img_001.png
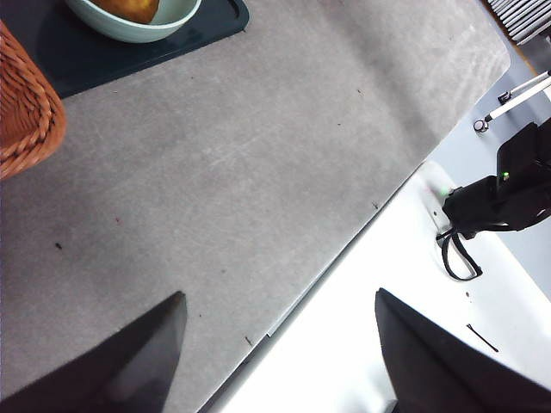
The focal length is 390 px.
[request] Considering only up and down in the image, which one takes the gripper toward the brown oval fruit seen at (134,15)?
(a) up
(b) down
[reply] a
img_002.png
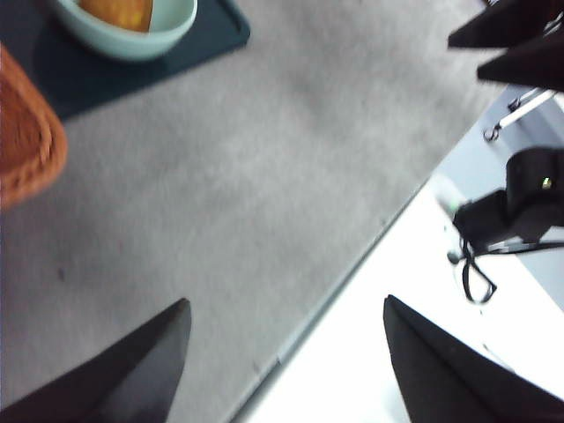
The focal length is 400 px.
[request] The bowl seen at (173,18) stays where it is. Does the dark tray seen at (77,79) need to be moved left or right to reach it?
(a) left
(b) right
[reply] b
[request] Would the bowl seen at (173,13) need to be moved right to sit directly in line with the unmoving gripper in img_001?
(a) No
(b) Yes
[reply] b
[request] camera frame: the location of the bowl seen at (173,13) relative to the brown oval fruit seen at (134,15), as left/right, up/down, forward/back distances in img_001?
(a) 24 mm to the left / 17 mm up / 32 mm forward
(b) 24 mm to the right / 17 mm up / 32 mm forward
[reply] b
